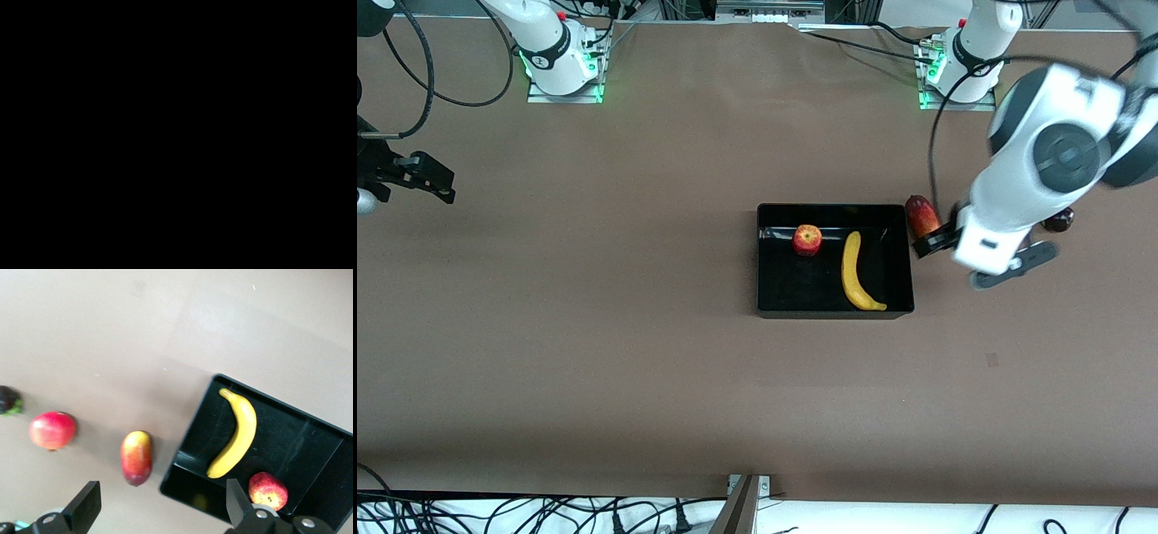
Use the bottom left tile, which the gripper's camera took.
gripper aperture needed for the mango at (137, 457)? Looks like 6.7 cm.
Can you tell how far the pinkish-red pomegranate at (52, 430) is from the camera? Roughly 43.6 cm.
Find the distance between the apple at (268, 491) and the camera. 43.0 cm, roughly.
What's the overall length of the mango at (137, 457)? 11.2 cm, roughly.
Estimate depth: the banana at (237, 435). Estimated at 42.3 cm.
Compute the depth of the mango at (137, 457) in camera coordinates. About 43.0 cm.
